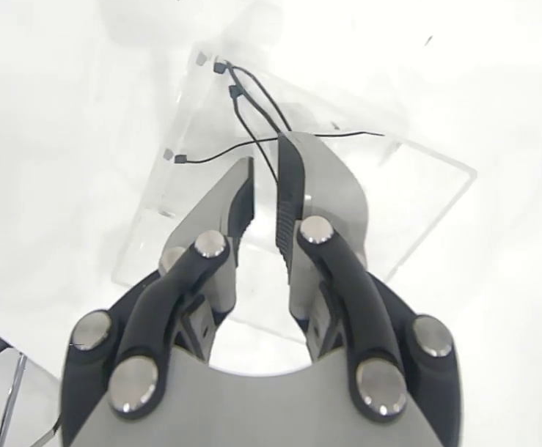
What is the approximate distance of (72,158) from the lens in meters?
0.144

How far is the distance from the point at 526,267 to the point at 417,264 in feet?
0.185

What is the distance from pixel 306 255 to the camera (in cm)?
8.5

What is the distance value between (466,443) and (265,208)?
0.813 ft

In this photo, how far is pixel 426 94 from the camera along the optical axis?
5.06 inches

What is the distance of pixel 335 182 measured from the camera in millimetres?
101

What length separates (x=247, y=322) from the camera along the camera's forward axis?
8.23 inches

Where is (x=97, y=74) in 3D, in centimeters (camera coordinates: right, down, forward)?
(-7.2, -6.2, 12.2)

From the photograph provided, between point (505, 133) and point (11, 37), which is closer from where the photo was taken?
point (11, 37)

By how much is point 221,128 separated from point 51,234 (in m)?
0.107

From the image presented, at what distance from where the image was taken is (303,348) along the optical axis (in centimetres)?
22.4

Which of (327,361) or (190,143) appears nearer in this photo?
(327,361)

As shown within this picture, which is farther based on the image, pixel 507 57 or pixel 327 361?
pixel 507 57

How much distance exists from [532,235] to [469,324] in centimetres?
6.6

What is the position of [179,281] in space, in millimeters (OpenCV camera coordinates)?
(-22, 13, 82)

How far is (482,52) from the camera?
0.119m

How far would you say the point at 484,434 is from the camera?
0.906 ft
